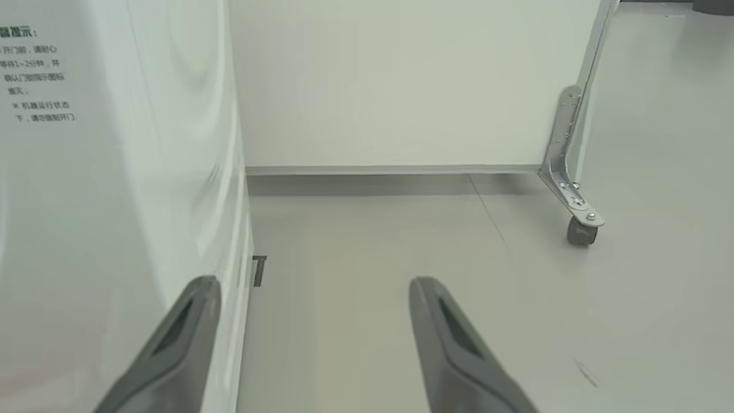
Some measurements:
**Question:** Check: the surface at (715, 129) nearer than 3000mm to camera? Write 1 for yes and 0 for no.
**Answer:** 1

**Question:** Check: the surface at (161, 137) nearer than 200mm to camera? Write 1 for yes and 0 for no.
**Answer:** 0

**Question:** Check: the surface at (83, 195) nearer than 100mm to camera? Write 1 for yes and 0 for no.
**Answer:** 0

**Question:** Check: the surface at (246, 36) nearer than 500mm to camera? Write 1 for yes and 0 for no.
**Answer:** 0

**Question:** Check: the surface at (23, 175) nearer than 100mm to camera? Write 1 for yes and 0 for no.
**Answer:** 0

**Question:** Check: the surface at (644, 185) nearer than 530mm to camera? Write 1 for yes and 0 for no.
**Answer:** 0

